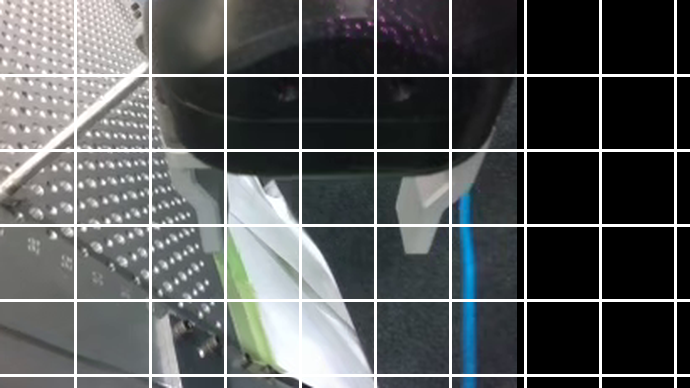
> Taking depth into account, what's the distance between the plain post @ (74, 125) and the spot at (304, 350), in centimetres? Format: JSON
{"estimate_cm": 32.8}
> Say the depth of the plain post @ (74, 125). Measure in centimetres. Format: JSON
{"estimate_cm": 24.7}
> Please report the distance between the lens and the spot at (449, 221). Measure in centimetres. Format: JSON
{"estimate_cm": 79.1}
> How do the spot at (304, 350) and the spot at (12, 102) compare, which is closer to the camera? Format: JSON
{"estimate": "spot at (12, 102)"}
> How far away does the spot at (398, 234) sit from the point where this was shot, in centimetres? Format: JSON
{"estimate_cm": 83.2}
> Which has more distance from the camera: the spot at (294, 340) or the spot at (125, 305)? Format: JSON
{"estimate": "spot at (294, 340)"}
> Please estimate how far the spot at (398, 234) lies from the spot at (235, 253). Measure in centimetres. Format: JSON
{"estimate_cm": 42.3}
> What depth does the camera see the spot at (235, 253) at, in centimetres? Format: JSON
{"estimate_cm": 49.3}
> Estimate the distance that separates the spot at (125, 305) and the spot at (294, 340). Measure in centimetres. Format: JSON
{"estimate_cm": 23.6}
